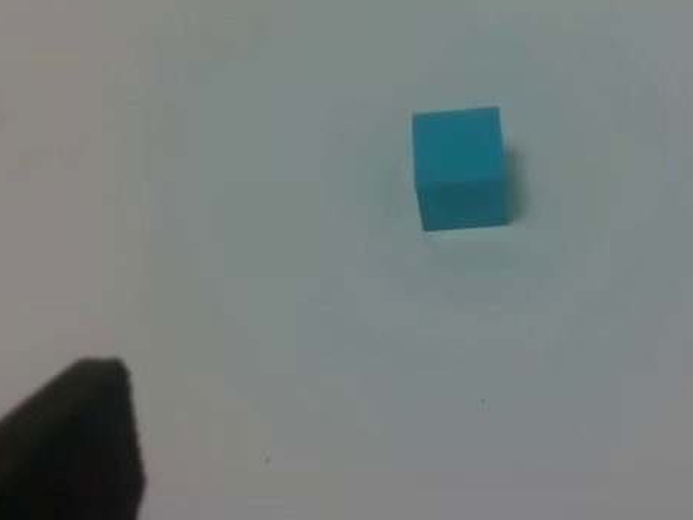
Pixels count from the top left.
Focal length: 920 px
1. Relative to my gripper, is the small matte cyan cube near x=458, y=145 on the left or the right?
A. right
B. left
A
2. If we only count the gripper's forward direction, how far is the small matte cyan cube near x=458, y=145 from the fingertips?
A. 14.8 cm
B. 28.5 cm
B
